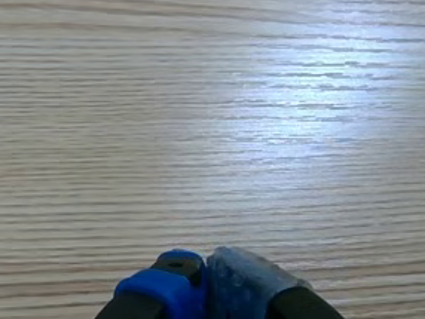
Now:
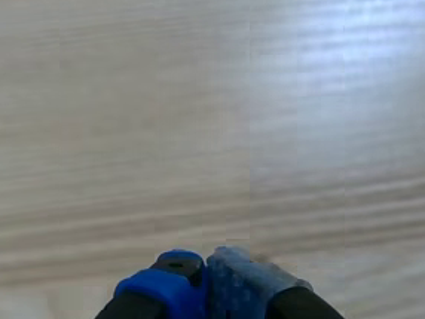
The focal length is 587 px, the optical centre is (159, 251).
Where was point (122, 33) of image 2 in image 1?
out of view
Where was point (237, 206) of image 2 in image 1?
[59, 279]
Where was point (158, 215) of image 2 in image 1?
out of view
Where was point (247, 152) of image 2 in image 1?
[77, 220]
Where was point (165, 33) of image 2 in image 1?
[3, 85]
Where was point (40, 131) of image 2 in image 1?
out of view
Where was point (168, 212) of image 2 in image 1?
out of view
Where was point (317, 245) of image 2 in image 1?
out of view
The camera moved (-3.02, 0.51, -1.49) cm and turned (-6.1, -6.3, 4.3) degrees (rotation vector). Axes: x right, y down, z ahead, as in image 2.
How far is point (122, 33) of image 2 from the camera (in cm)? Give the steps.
In image 1: out of view, so can't triangulate
Estimated depth ≈ 16.8 cm
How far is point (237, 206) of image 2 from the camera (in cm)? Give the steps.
In image 1: (59, 279)
Lens distortion: small
With the camera's turn undone = (59, 279) rotated by (6.1, 6.3, -4.3) degrees = (124, 221)
Disparity in x = 124 - 237 = -113 px
Pixels from centre = 124 - 159 = -35 px
Depth = (focal length * move right - pixels from centre * move ahead) / disparity = (587 * (-3.02) - (-35) * (-1.49)) / (-113) = (-1772.74 - 52.15) / (-113) = -1824.89 / (-113) = 16.1 cm
